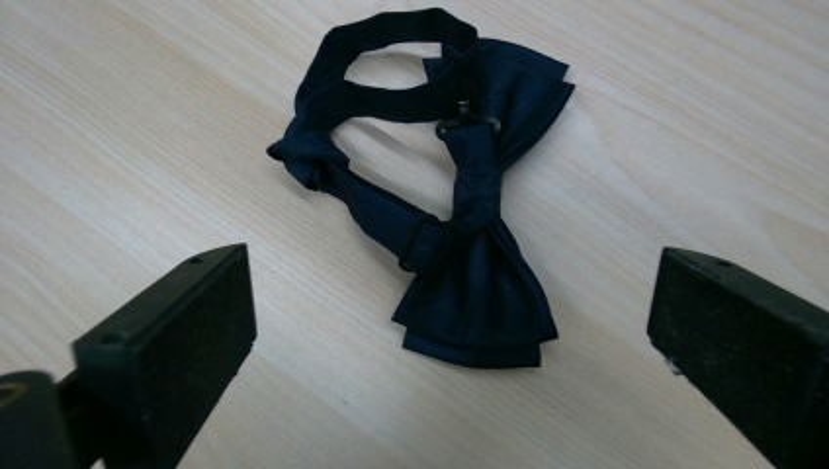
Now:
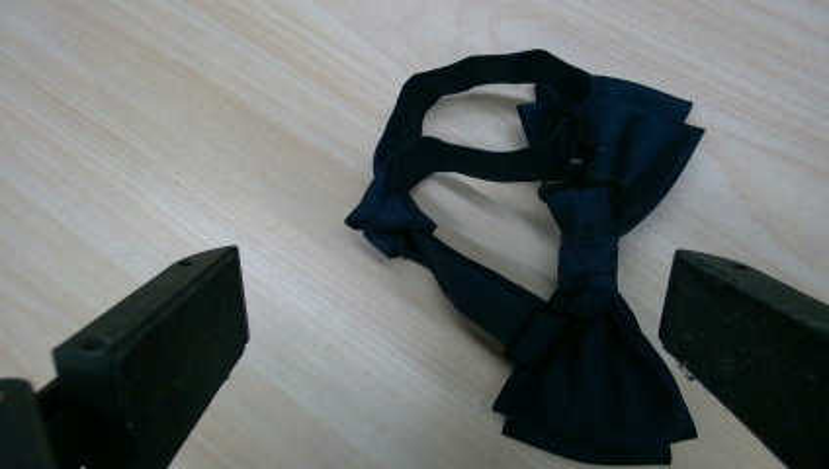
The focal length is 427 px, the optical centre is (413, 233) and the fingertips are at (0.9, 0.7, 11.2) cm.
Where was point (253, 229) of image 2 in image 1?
[186, 166]
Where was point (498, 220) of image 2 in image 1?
[407, 161]
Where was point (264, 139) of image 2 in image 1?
[201, 85]
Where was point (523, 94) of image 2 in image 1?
[432, 54]
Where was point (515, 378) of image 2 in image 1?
[411, 288]
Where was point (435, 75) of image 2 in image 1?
[352, 28]
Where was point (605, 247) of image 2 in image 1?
[487, 176]
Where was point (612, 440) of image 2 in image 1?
[490, 342]
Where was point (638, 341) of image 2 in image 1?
[512, 254]
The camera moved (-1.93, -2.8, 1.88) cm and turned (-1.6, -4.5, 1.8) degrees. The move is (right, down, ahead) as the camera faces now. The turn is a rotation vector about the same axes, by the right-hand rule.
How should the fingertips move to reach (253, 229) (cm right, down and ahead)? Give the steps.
In image 1: (186, 166)
Lens distortion: small
With the camera's turn undone = (186, 166) rotated by (1.6, 4.5, -1.8) degrees = (224, 163)
Shift in y = 163 - 229 = -66 px
Pixels from centre = 163 - 233 = -70 px
Depth = (focal length * move down - pixels from centre * move ahead) / shift = (427 * (-2.8) - (-70) * 1.88) / (-66) = (-1195.6 - (-131.6)) / (-66) = -1064 / (-66) = 16.1 cm
Right of the camera = (x - centre x) * depth / focal length = (253 - 413) * 16.1 / 427 = -6.0 cm
Down from the camera = (y - centre y) * depth / focal length = (229 - 233) * 16.1 / 427 = -0.2 cm
From the fingertips = (right, down, depth) - fingertips = (-6.0, -0.2, 16.1) - (0.9, 0.7, 11.2) = (-6.9, -0.9, 4.9) cm
Would the fingertips close on that exact spot? no
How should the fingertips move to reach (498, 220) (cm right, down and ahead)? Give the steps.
In image 1: (407, 161)
Lens distortion: small
With the camera's turn undone = (407, 161) rotated by (1.6, 4.5, -1.8) degrees = (438, 148)
Shift in y = 148 - 220 = -72 px
Pixels from centre = 148 - 233 = -85 px
Depth = (focal length * move down - pixels from centre * move ahead) / shift = (427 * (-2.8) - (-85) * 1.88) / (-72) = (-1195.6 - (-159.8)) / (-72) = -1035.8 / (-72) = 14.4 cm
Right of the camera = (x - centre x) * depth / focal length = (498 - 413) * 14.4 / 427 = 2.9 cm
Down from the camera = (y - centre y) * depth / focal length = (220 - 233) * 14.4 / 427 = -0.4 cm
From the fingertips = (right, down, depth) - fingertips = (2.9, -0.4, 14.4) - (0.9, 0.7, 11.2) = (2.0, -1.1, 3.2) cm
Would the fingertips close on that exact spot? no
